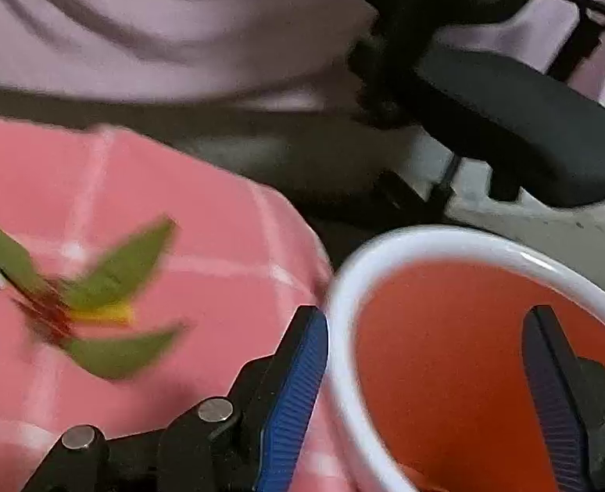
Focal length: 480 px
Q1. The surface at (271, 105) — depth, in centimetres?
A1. The camera is 98.2 cm from the surface at (271, 105).

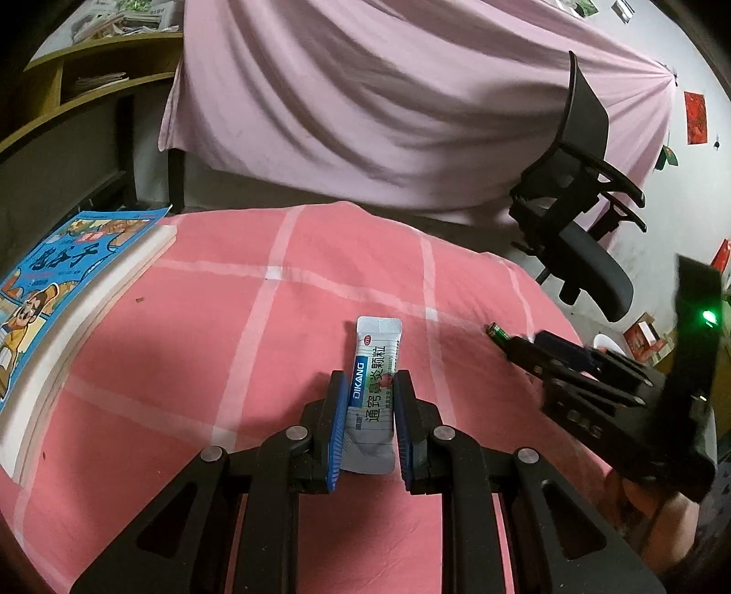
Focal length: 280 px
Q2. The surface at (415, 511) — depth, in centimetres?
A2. The camera is 9.3 cm from the surface at (415, 511).

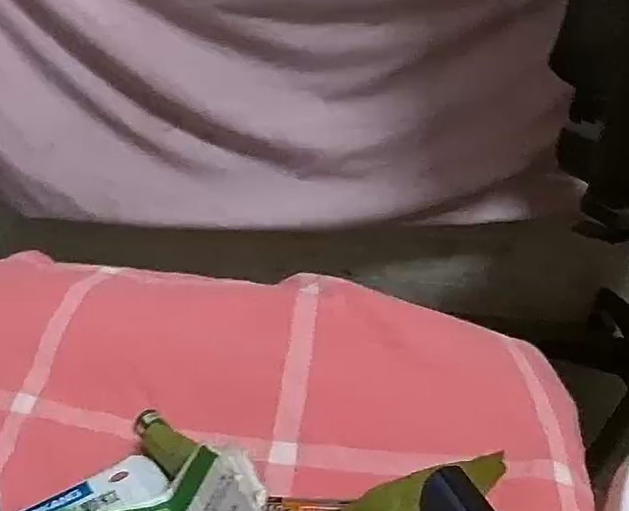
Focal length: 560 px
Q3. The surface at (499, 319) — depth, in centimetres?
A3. The camera is 109.8 cm from the surface at (499, 319).

